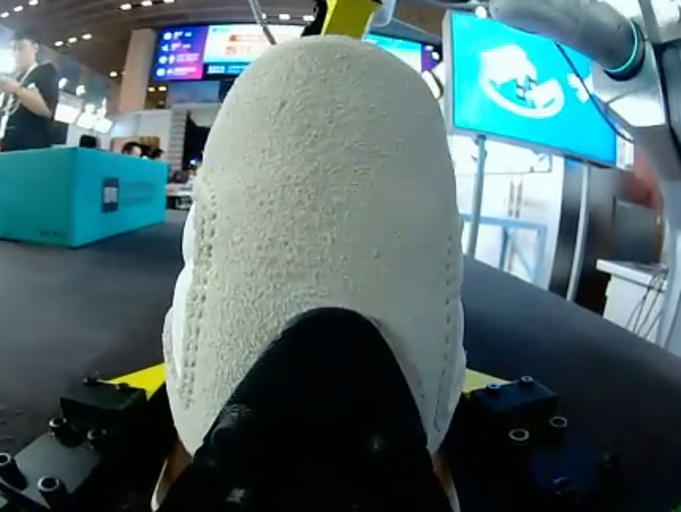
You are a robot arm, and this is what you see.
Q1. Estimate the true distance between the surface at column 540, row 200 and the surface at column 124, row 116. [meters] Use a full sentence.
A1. The distance from the surface at column 540, row 200 to the surface at column 124, row 116 is 6.934 m.

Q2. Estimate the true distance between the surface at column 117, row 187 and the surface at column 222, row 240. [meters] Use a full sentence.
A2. The distance from the surface at column 117, row 187 to the surface at column 222, row 240 is 0.544 m.

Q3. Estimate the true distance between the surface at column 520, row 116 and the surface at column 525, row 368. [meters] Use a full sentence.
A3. The distance from the surface at column 520, row 116 to the surface at column 525, row 368 is 1.589 m.

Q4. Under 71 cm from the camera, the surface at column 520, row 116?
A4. No.

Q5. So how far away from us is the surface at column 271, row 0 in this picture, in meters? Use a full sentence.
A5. The distance between the lens and the surface at column 271, row 0 is 5.823 m.

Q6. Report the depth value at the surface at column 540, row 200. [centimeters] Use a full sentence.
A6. From the lens, the surface at column 540, row 200 is about 301.7 cm away.

